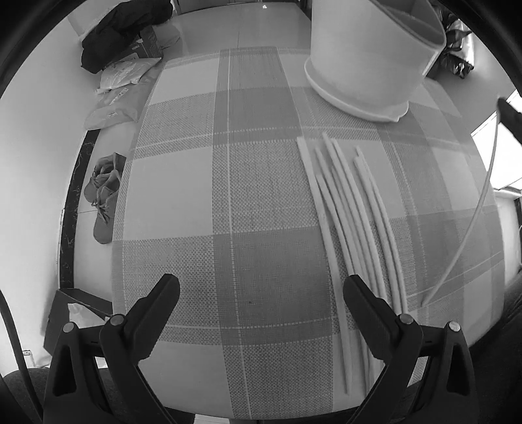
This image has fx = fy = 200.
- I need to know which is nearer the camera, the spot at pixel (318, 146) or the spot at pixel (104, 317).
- The spot at pixel (318, 146)
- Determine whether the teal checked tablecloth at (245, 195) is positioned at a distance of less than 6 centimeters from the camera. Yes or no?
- No
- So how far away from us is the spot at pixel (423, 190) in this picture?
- Approximately 13.3 centimeters
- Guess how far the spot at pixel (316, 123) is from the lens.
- Approximately 15.0 centimeters
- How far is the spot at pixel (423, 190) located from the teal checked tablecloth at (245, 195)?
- Approximately 15.5 centimeters
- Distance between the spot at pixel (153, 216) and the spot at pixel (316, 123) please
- Approximately 14.9 centimeters
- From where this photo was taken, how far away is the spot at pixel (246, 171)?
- Approximately 14.0 centimeters
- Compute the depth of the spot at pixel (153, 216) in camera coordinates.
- Approximately 13.3 centimeters
